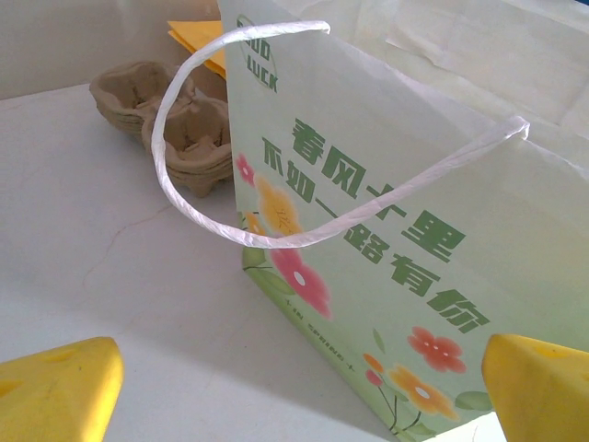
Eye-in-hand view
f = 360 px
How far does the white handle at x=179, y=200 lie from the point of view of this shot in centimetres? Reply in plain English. Maybe 11.5 cm.
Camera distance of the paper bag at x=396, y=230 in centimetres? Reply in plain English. That's 14.6 cm.
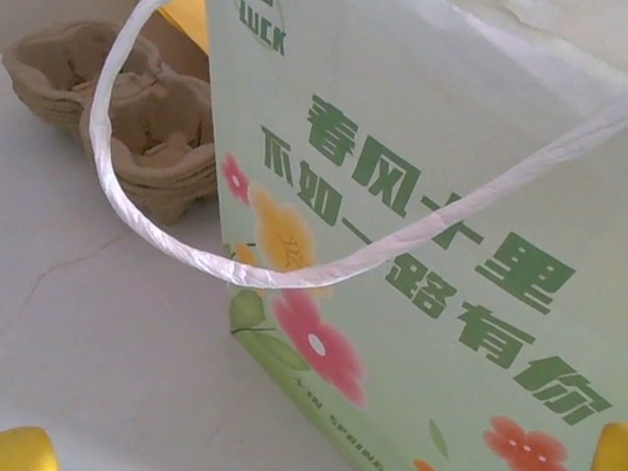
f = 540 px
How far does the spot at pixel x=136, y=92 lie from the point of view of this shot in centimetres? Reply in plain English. Maybe 40.5 cm.
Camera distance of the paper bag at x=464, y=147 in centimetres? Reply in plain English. That's 12.3 cm.
